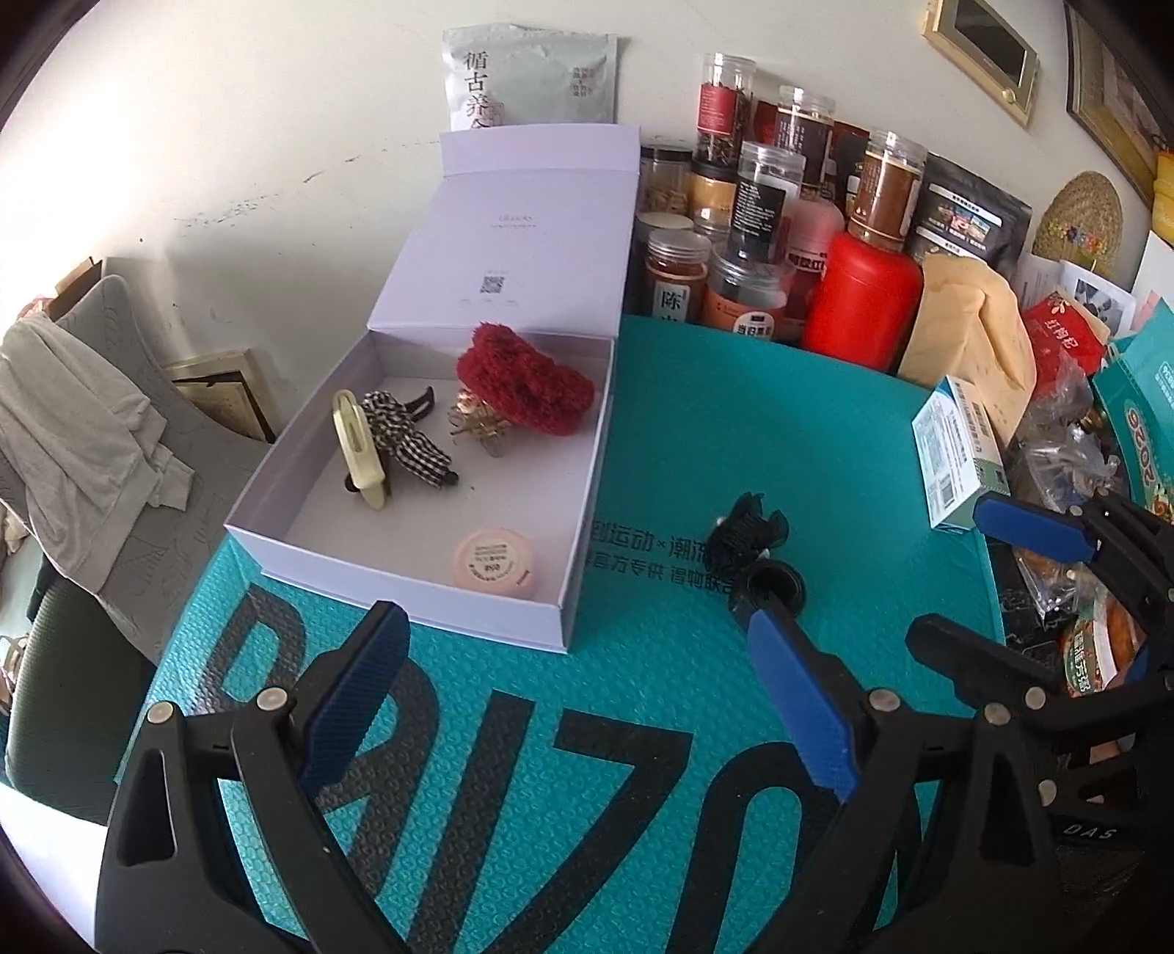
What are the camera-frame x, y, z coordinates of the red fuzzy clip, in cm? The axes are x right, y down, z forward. (-2.9, -5.4, 30.1)
